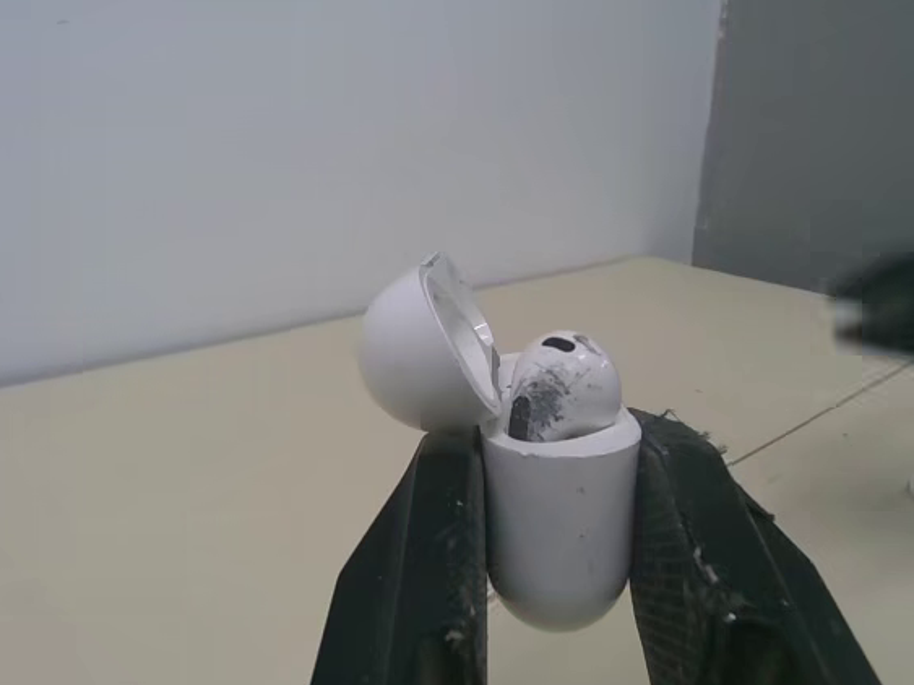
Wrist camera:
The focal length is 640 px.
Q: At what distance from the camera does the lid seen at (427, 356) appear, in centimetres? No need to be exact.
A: 8 cm.
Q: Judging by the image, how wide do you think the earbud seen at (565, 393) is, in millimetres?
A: Approximately 13 mm.
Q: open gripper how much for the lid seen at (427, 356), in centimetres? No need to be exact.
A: My estimate is 2 cm.
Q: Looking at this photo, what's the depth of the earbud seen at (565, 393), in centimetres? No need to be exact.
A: The earbud seen at (565, 393) sits about 8 cm away.
